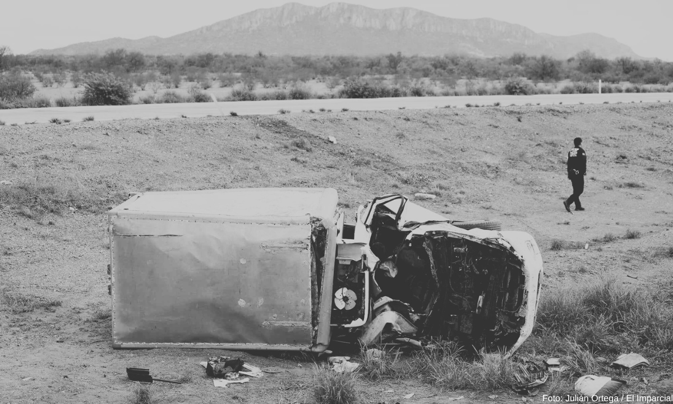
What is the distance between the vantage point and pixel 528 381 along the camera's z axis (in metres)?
5.27

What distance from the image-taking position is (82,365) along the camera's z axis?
18.3ft

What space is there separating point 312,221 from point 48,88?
3334cm

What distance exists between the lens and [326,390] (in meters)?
4.85

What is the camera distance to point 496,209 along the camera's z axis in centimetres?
1452

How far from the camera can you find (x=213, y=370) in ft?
17.7

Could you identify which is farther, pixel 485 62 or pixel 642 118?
pixel 485 62

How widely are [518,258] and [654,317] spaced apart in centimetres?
207

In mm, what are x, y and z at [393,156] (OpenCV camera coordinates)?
(1568, -1244, 17250)

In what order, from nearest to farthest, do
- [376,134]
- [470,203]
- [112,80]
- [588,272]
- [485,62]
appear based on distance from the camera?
[588,272]
[470,203]
[376,134]
[112,80]
[485,62]

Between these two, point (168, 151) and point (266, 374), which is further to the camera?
point (168, 151)

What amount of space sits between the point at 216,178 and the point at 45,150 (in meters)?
3.60

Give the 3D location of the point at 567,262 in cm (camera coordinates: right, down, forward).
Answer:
(359, 94, 975)

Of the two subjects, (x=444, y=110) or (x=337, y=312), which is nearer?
(x=337, y=312)

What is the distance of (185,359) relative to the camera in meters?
5.69

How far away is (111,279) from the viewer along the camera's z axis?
5703 millimetres

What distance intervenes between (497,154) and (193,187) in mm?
9682

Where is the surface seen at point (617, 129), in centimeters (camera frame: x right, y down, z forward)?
(1013, -260, 2259)

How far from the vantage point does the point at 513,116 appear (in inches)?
864

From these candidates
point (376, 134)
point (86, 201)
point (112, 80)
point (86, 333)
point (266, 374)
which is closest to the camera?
point (266, 374)

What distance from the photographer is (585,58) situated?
65625 millimetres

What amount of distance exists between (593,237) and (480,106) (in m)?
11.6

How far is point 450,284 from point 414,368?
85 centimetres
